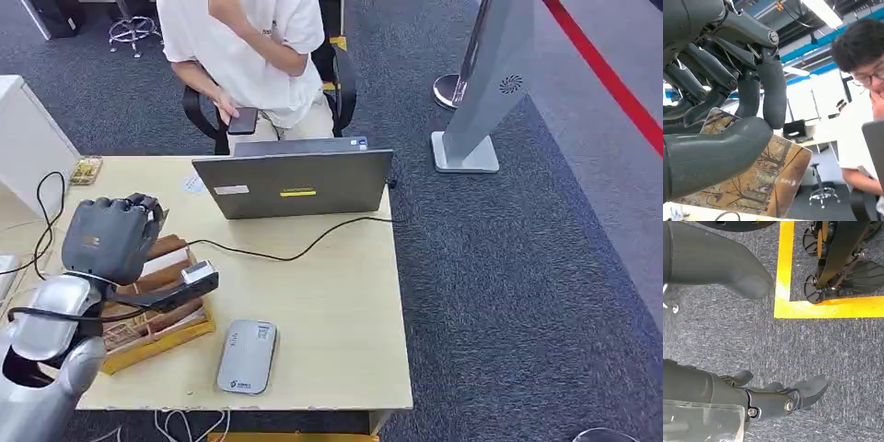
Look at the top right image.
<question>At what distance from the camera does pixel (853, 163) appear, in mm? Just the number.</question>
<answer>836</answer>
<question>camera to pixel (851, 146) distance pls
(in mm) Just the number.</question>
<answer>839</answer>
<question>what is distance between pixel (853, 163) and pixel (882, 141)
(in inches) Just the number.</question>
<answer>27.2</answer>
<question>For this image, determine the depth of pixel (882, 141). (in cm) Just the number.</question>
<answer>20.8</answer>
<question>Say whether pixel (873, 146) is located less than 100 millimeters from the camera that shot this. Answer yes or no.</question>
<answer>no</answer>
